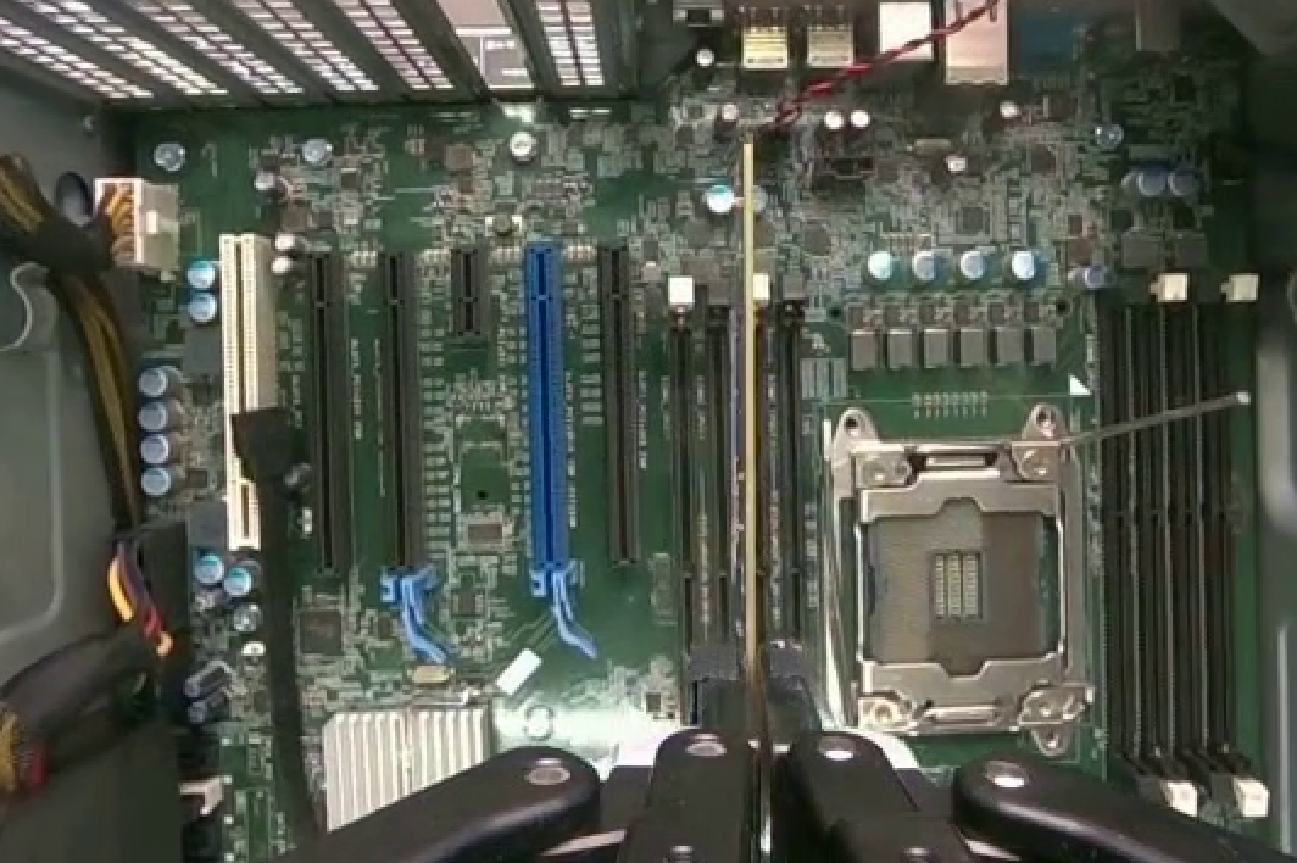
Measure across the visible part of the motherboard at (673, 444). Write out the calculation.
Real span ≈ 31.8 cm
Edge pixels: (147, 473), (1247, 413)
Span in pixels = √((1247 − 147)² + (473 − 413)²) = 1102 px
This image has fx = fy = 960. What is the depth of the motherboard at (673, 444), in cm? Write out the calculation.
Depth = focal length × real span / span in pixels = 960 × 31.8 / 1102 = 27.7 cm
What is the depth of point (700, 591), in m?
0.277
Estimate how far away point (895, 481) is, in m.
0.277
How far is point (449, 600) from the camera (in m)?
0.277
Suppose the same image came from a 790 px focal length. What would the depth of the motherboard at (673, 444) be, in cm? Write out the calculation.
Depth = focal length × real span / span in pixels = 790 × 31.8 / 1102 = 22.8 cm
